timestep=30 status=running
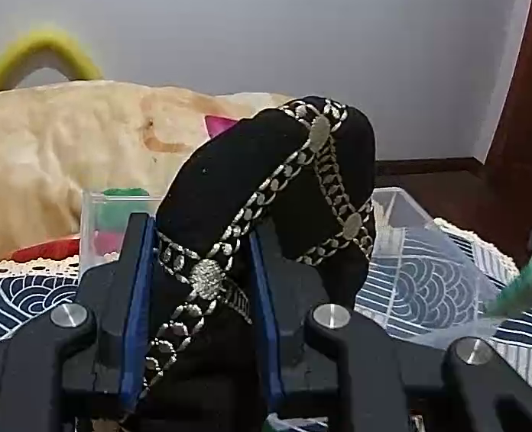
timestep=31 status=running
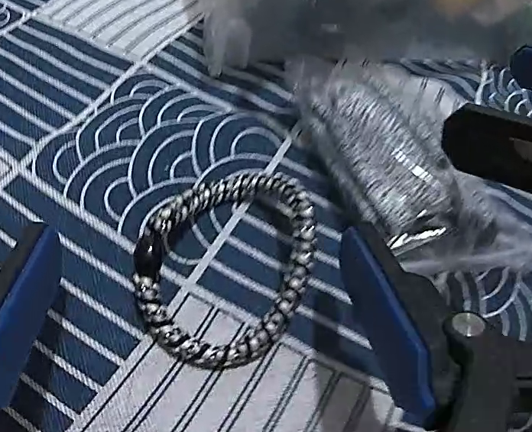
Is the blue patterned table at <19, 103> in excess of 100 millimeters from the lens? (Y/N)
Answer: Y
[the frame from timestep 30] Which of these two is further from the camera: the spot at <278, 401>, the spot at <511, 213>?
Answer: The spot at <511, 213>
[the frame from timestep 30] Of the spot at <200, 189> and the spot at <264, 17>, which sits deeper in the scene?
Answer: The spot at <264, 17>
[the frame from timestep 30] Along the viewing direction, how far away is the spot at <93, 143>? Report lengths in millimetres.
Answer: 667 millimeters
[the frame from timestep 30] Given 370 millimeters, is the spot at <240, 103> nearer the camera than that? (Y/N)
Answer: N
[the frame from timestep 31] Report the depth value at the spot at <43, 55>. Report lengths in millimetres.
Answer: 184 millimeters
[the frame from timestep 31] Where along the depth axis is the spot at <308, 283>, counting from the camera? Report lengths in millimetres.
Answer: 147 millimeters
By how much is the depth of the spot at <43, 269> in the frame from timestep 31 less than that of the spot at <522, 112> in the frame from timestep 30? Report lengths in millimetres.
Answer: 1968 millimeters
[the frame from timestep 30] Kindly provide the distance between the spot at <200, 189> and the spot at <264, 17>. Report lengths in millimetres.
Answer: 1576 millimeters
